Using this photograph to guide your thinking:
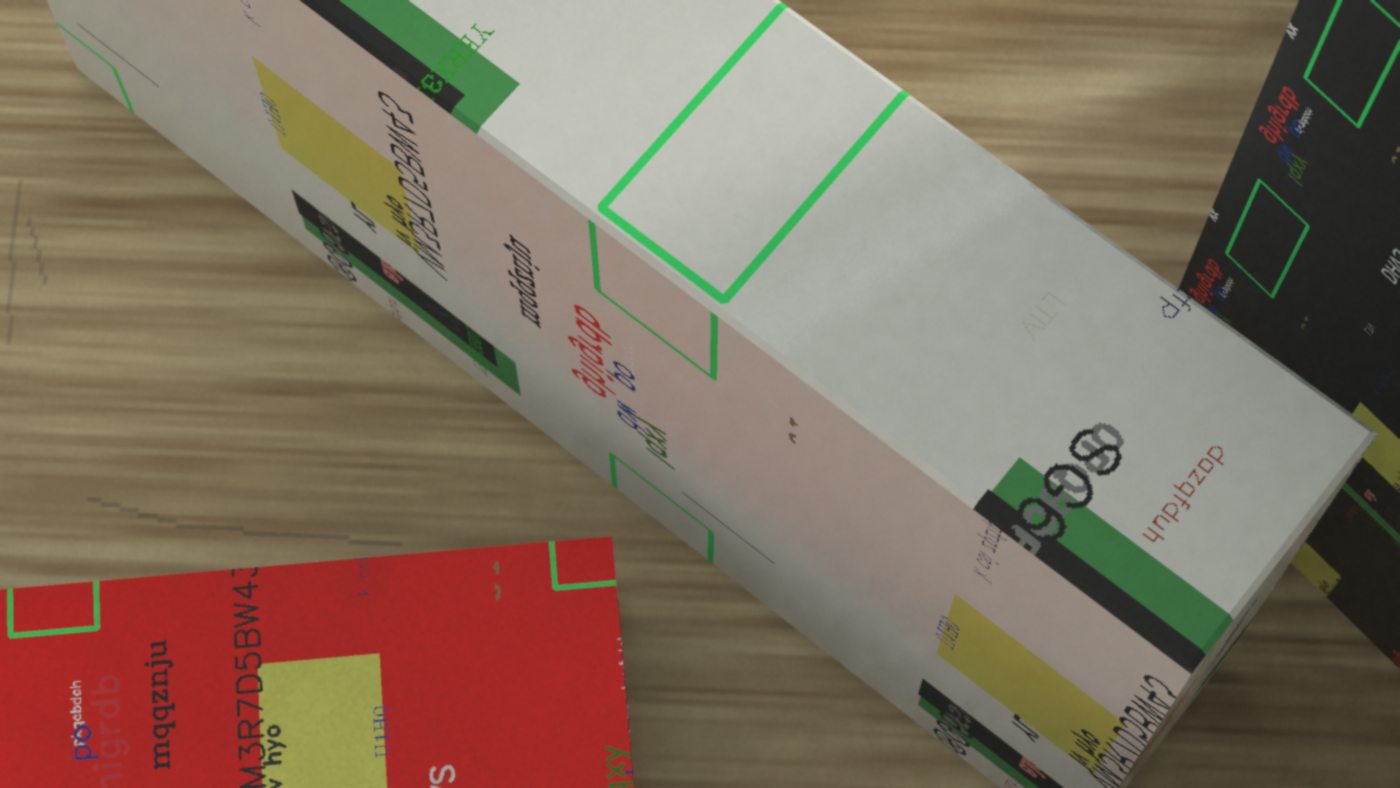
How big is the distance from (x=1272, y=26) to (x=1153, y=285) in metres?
0.136

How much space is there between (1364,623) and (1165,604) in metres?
0.109

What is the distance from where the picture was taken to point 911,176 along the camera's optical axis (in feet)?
1.094

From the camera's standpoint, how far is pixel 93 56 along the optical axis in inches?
17.11

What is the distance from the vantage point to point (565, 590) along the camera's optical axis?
388mm

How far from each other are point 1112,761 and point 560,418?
0.323 feet

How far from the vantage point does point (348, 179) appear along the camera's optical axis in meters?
0.391

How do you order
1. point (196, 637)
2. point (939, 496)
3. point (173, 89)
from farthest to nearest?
1. point (173, 89)
2. point (196, 637)
3. point (939, 496)

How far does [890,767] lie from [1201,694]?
0.046 m

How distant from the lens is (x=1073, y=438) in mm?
323

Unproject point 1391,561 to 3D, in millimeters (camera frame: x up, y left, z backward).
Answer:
(-23, -93, -392)

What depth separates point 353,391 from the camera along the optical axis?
0.431m

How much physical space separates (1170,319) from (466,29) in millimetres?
88

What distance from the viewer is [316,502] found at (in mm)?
425

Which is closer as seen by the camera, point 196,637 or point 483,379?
point 196,637

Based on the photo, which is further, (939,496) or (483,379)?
(483,379)

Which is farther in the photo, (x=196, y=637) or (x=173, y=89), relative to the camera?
(x=173, y=89)

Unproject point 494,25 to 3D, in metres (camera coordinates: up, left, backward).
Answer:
(0.043, 0.024, -0.340)

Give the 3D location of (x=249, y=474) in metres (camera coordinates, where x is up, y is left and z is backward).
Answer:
(-0.012, 0.066, -0.427)

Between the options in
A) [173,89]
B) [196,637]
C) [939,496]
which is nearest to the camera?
[939,496]

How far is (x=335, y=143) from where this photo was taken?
38.1cm

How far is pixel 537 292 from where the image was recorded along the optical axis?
371mm

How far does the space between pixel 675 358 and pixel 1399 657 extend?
0.126 meters
